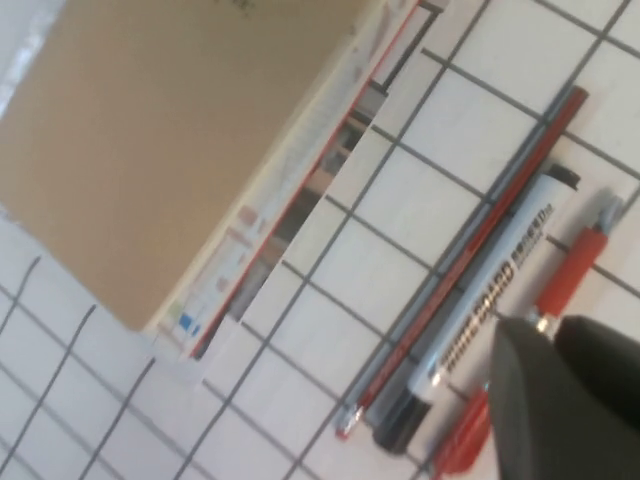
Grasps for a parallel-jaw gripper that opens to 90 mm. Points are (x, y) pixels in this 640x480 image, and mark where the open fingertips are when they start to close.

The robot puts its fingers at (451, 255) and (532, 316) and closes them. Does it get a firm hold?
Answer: Yes

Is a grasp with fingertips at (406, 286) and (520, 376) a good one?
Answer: Yes

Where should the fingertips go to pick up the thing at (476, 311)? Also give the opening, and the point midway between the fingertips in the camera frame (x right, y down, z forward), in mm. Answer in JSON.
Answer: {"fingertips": [[436, 290], [509, 337]], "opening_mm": 37, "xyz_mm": [72, 30, 273]}

